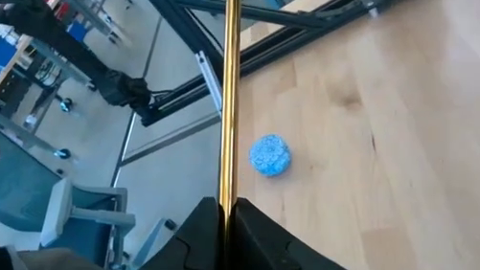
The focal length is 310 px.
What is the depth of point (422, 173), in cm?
36.5
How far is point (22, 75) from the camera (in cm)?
383.5
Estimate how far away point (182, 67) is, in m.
2.91
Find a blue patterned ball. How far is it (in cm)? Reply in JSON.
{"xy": [269, 152], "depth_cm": 48.6}
